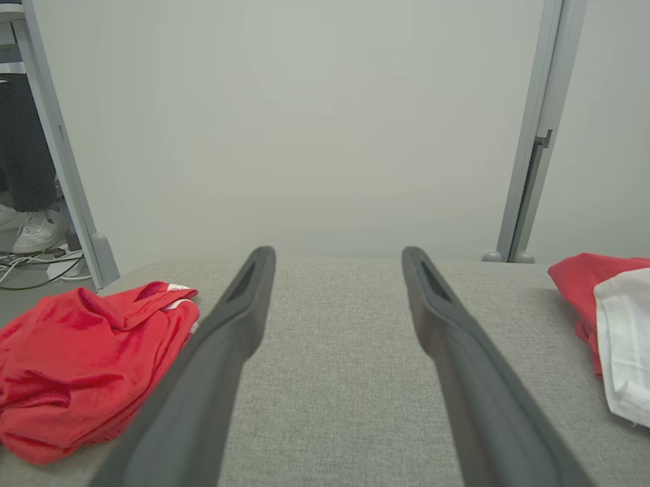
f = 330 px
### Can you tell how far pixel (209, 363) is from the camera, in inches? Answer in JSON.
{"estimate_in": 2.8}

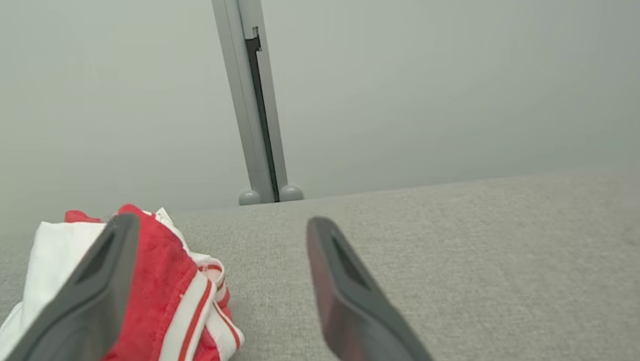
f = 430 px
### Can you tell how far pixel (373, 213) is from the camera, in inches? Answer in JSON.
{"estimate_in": 15.1}

